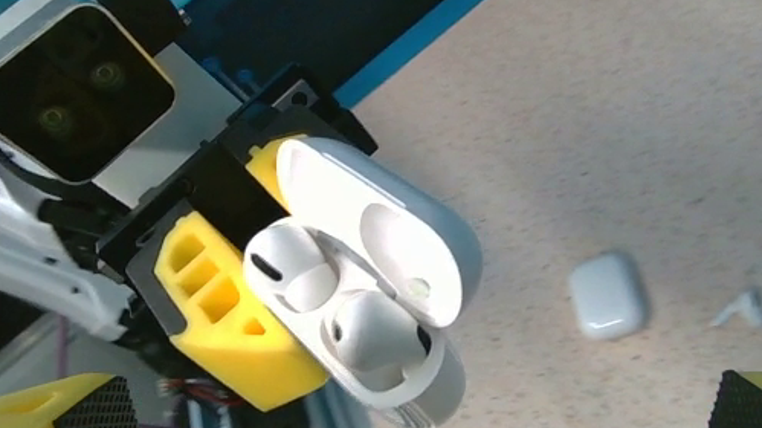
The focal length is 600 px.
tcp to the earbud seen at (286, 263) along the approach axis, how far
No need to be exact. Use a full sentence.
Looking down the gripper's axis, the fingertips are behind the earbud seen at (286, 263) by 4 cm.
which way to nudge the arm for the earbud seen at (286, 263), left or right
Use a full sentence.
To center on the earbud seen at (286, 263), the arm must translate left.
